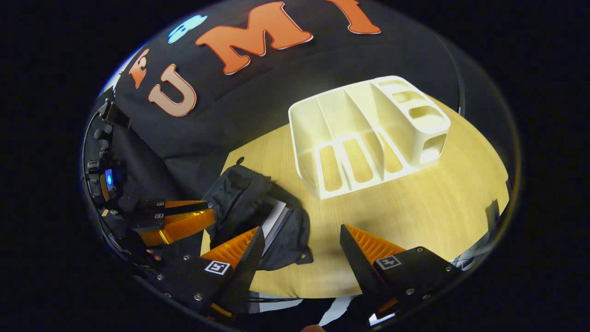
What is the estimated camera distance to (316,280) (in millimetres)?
226

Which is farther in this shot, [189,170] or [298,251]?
[189,170]

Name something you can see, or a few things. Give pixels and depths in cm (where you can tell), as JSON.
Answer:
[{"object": "pale wooden table", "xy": [415, 207], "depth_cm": 22.4}, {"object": "black fabric schoolbag", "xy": [258, 221]}]

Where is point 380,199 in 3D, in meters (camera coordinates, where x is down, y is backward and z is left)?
(0.073, -0.281, -0.186)

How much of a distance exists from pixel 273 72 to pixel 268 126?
1.021ft

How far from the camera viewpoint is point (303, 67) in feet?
1.351

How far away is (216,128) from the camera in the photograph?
2.101ft

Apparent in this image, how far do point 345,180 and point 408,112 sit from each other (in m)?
0.242

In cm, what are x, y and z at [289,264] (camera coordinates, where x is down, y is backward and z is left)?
(24.0, -26.8, 1.5)

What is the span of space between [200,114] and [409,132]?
780mm

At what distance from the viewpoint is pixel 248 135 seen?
0.721m

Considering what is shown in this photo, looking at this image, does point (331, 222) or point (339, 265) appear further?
point (331, 222)

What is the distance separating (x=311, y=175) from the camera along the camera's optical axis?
34.1cm

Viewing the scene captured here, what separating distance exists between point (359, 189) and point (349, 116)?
0.805ft

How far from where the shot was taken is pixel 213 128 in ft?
2.086

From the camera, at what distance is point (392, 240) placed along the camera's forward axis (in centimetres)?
21.2

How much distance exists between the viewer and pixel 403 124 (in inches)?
9.65

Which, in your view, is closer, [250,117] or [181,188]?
[250,117]
